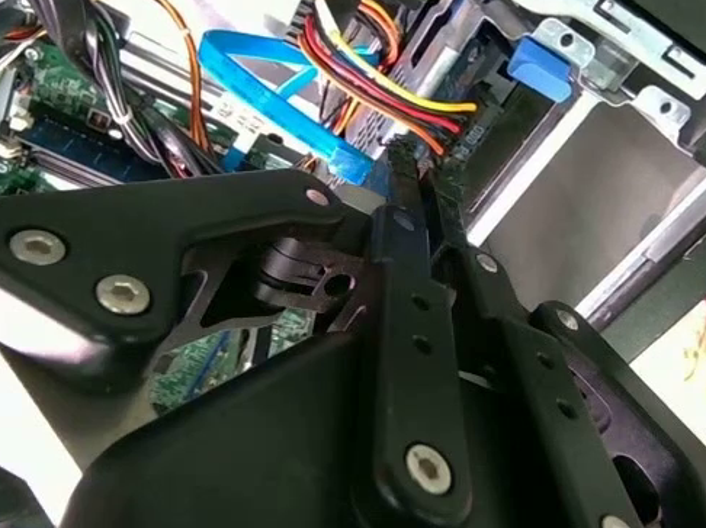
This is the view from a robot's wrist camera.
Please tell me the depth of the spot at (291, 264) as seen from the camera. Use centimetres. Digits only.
10.8
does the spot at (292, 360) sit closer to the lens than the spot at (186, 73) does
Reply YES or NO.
YES
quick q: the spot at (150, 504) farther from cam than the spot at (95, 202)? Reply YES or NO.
NO
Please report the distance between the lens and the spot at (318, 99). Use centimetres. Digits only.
30.5
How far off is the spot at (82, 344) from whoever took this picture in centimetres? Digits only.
6.5
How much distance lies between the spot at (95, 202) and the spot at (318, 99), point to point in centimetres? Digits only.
23.8
